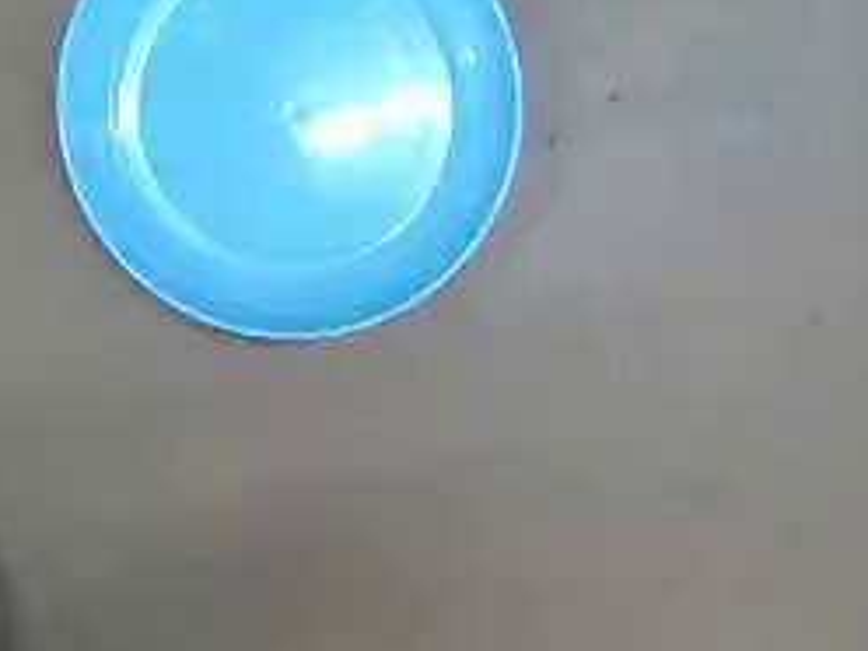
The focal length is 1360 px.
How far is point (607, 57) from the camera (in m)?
0.60
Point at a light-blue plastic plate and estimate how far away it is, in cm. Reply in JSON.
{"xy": [285, 64], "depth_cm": 59.0}
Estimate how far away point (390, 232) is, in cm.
59.9
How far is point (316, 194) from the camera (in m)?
0.60
